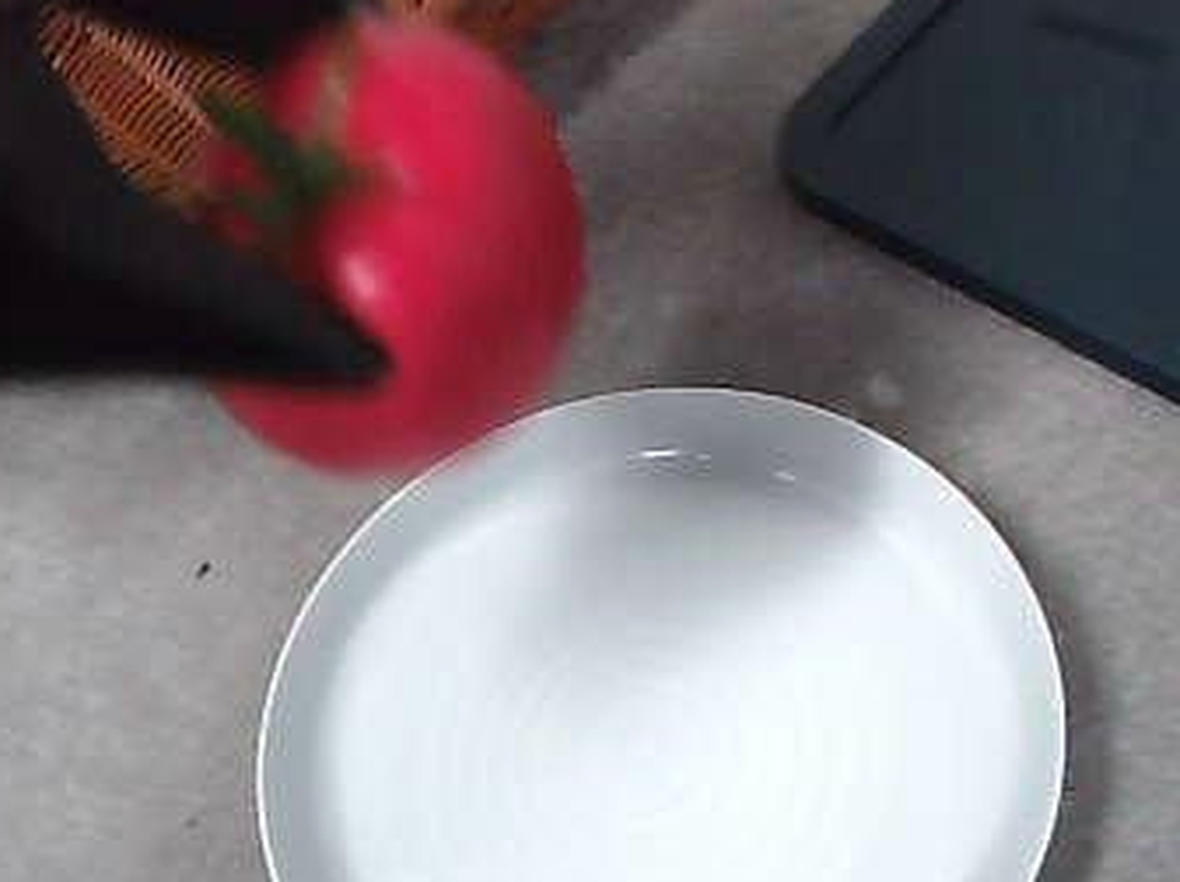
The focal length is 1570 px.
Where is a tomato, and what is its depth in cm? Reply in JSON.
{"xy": [435, 232], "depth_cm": 24.4}
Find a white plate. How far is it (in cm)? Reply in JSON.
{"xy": [663, 726], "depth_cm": 38.1}
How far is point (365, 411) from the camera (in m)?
0.26
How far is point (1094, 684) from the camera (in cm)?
35.6
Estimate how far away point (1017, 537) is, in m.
0.38
